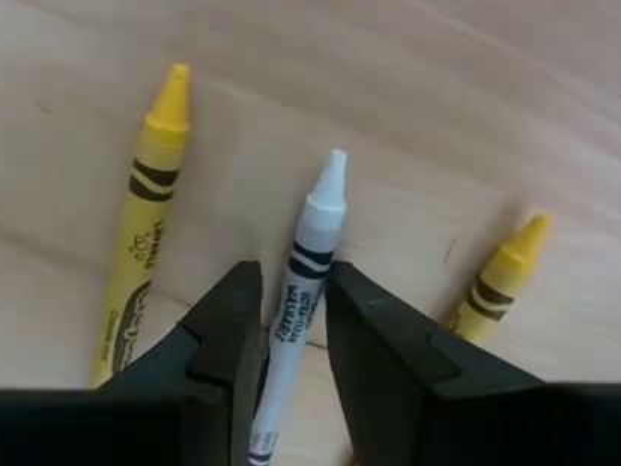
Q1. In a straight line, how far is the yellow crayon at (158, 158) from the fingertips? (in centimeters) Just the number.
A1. 4.5

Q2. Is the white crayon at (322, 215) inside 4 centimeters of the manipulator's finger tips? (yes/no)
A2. yes

